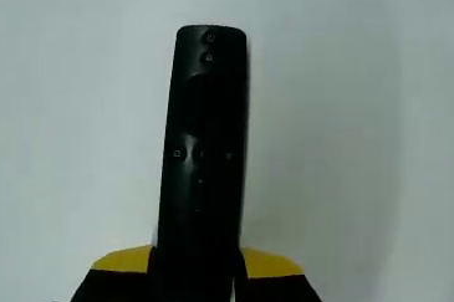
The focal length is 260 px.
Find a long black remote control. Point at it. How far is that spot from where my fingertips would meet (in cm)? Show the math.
Where the fingertips would meet: at (194, 219), depth ~ 12.4 cm
Long black remote control: at (194, 255), depth ~ 10.3 cm
Ahead = object depth - fingertip depth = 10.3 - 12.4 = -2.1 cm
Right of the fingertips ~ 0.1 cm
Down from the fingertips ~ 0.9 cm
Straight-line distance = sqrt(ahead**2 + right**2 + down**2) = sqrt((-2.1)**2 + 0.1**2 + 0.9**2) = 2.3 cm
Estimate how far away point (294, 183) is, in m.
0.134
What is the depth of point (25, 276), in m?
0.126
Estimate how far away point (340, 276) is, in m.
0.121
